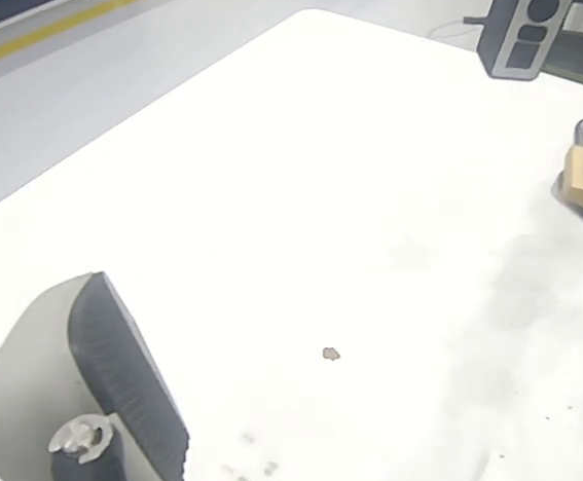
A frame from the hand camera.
The camera is separated from the point at <341, 226> by 468mm.
The depth of the point at <84, 206> is 501mm.
In this image, the depth of the point at <316, 446> is roughly 317mm.
